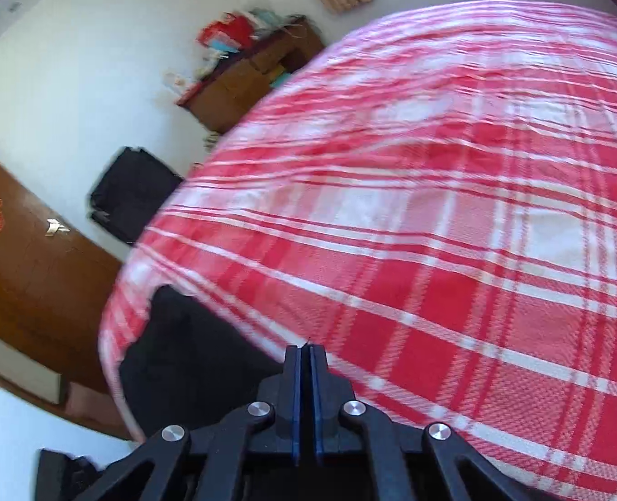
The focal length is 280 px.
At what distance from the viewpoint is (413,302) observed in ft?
0.56

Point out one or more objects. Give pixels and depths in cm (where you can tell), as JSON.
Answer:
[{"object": "black chair", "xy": [131, 194], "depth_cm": 161.0}, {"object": "cluttered wooden cabinet", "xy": [249, 86], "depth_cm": 156.2}, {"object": "pants", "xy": [190, 352], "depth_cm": 22.4}, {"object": "wooden door", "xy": [4, 262]}, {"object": "plaid cover", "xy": [457, 239], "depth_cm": 17.9}]

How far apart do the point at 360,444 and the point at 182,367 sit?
8.22 inches

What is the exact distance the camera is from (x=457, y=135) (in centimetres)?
23.8

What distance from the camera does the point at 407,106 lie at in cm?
32.1

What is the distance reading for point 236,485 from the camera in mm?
41

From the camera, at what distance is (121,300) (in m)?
0.43

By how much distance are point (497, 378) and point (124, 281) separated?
1.969ft

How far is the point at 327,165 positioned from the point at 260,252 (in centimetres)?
13.2

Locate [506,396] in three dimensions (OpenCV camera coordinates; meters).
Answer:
(0.108, 0.074, 0.106)

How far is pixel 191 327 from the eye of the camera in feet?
0.79

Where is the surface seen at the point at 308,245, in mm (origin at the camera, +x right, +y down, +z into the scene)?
(0, -5, 259)

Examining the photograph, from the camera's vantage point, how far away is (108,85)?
1.37m

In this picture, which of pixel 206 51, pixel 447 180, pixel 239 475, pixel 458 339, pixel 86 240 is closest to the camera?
pixel 239 475

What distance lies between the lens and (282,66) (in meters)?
1.86

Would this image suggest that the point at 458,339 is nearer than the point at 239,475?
No

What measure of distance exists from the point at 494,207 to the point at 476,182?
3.1 cm

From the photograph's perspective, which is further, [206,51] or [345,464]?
[206,51]
